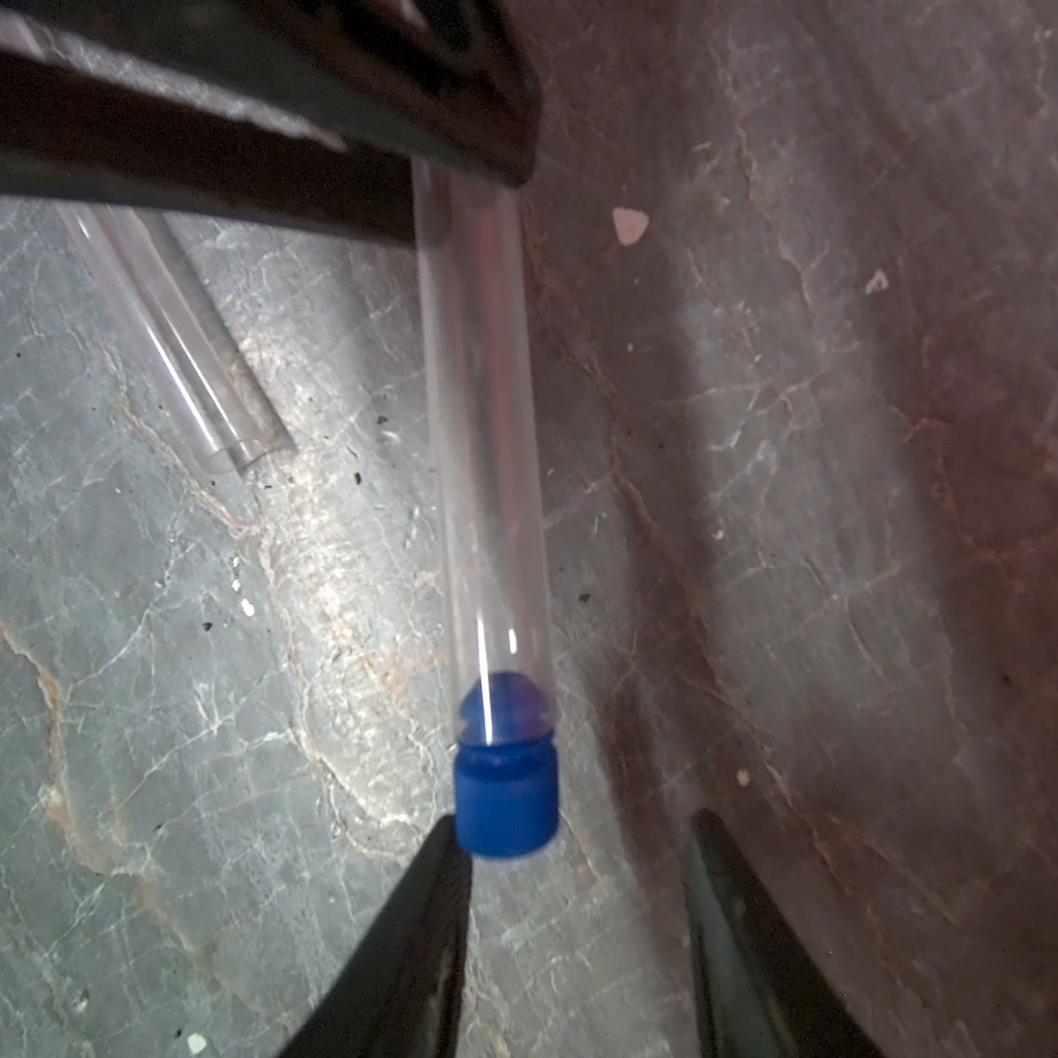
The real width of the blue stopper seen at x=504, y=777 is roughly 1.4 cm.
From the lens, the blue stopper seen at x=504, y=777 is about 8.1 cm away.
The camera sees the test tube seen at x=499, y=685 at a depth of 8.4 cm.
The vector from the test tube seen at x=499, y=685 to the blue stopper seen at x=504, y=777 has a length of 1.1 cm.
